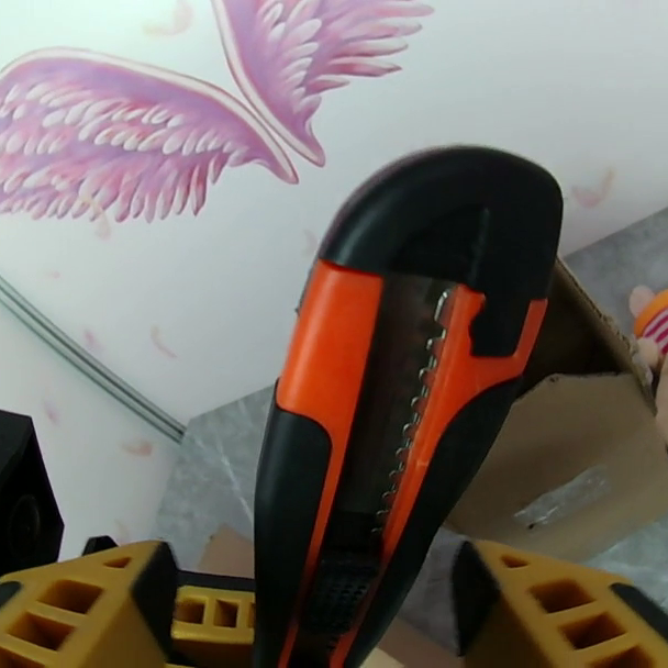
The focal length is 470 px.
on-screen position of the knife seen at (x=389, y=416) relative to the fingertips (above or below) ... above
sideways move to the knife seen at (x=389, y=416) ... 1.1 centimetres right
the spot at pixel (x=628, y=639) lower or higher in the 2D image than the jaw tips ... lower
